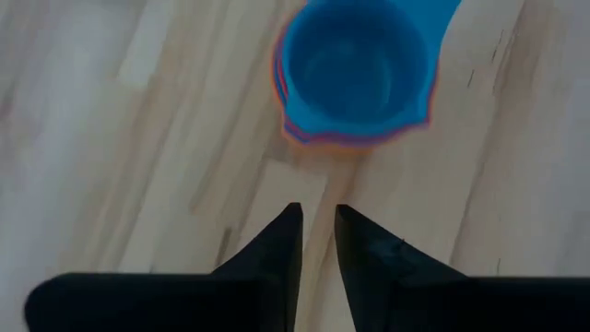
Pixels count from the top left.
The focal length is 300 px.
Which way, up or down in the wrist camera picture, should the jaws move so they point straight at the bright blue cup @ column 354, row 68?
up
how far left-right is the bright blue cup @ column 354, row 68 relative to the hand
0.9 inches right
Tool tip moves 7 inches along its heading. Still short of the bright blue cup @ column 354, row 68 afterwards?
no
